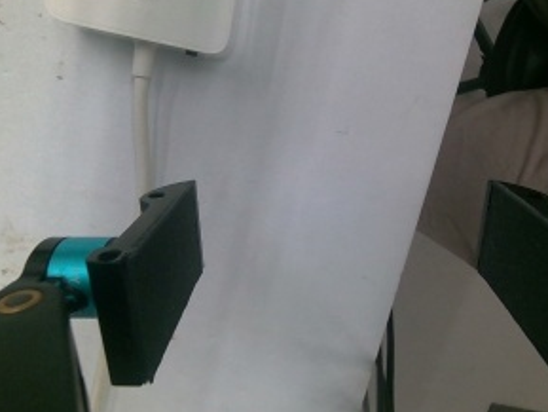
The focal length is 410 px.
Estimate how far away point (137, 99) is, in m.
0.217
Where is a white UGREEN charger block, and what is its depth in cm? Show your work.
Position in the image: (171, 10)
Edge pixels: (52, 15), (234, 15)
Span in pixels = 234 − 52 = 182 px
Real span ≈ 8.4 cm
Depth = focal length × real span ÷ span in pixels = 410 × 8.4 ÷ 182 = 18.9 cm
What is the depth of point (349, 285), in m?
0.273
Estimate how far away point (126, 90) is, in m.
0.229
